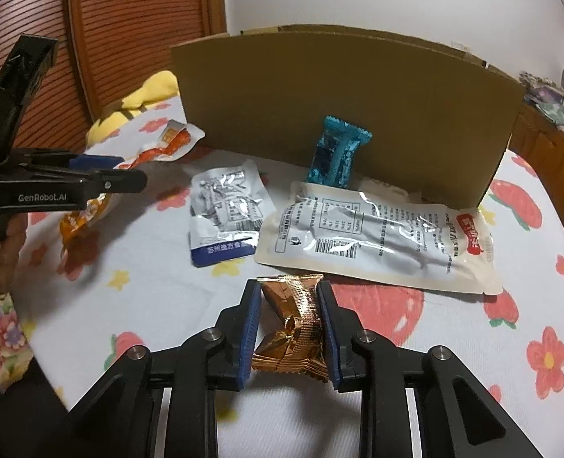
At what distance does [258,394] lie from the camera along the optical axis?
104mm

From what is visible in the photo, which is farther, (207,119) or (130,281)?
(207,119)

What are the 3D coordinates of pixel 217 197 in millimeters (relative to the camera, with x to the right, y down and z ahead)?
(-47, -23, 182)

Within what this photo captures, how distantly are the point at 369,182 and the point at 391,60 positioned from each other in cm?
9.5

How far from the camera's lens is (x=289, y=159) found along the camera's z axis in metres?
0.228

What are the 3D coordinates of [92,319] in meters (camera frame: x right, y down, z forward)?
(-0.130, 0.063, 0.128)

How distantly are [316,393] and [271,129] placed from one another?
202 millimetres

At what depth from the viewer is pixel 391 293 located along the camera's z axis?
137 millimetres

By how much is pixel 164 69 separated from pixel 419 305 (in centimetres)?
116.5

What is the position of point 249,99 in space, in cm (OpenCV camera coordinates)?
(-2.8, -11.1, 19.7)

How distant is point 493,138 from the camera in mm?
120

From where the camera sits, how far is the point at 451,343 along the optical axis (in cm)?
11.0

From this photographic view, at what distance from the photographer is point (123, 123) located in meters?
0.521

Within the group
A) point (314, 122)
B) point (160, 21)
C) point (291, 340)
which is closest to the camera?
point (291, 340)

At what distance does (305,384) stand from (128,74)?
3.441ft

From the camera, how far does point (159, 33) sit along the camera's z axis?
71.2 cm

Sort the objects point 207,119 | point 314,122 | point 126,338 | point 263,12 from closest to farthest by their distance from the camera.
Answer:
point 126,338 → point 314,122 → point 207,119 → point 263,12

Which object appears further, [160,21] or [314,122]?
[160,21]

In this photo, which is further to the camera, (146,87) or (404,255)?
(146,87)

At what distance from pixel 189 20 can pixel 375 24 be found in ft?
4.386

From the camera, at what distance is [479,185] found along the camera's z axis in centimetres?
15.0

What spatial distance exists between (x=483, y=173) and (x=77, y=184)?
0.274 meters

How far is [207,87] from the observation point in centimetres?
20.5
